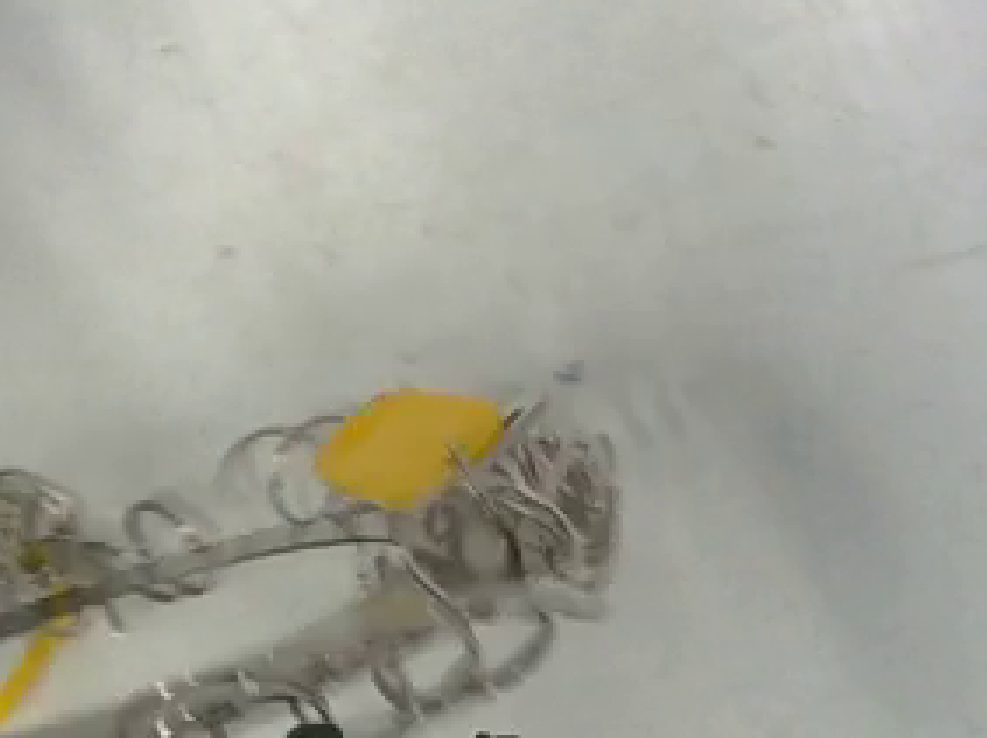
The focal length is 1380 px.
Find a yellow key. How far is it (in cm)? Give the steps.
Position in the image: (397, 452)
Edges: (344, 496), (466, 396)
Span in the image = sqrt((466 - 344)^2 + (496 - 396)^2) = 158 px
Actual span: about 3.2 cm
Depth = focal length * actual span / span in the image = 1380 * 3.2 / 158 = 27.9 cm
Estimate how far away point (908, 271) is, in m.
0.240
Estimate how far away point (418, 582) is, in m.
0.275
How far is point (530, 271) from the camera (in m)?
0.252
